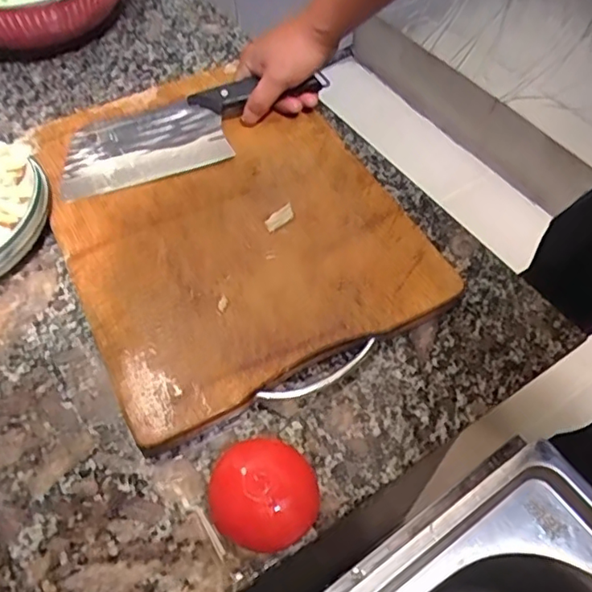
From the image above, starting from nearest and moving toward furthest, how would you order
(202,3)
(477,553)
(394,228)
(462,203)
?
(477,553), (394,228), (202,3), (462,203)

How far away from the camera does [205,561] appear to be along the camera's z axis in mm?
386

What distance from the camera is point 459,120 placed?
1.56 m

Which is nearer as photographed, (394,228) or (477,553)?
(477,553)

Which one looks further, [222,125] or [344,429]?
[222,125]

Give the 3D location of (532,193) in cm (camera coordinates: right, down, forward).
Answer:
(61.1, -26.4, 146.9)

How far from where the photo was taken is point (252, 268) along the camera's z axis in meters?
0.50

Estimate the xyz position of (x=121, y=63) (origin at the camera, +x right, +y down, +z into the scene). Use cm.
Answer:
(-21.1, -28.1, 68.8)

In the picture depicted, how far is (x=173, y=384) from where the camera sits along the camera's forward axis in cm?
43.6

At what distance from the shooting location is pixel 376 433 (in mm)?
433

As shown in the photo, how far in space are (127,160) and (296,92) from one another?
184 mm

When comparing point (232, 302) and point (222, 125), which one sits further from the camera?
point (222, 125)

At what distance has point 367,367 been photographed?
46.3cm

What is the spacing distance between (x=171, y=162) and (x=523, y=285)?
1.151 ft

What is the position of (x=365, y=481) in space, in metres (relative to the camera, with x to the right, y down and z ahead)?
(0.050, 0.134, 0.413)

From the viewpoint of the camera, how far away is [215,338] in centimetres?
45.9

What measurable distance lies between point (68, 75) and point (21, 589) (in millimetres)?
557

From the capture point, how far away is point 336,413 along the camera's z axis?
44.2 centimetres

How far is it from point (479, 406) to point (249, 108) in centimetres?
36.2

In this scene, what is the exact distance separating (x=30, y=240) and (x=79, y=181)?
0.244 feet

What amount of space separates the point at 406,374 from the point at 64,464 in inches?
10.68

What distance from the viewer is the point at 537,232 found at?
146.5 cm

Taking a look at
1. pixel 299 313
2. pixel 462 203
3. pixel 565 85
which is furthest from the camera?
pixel 462 203
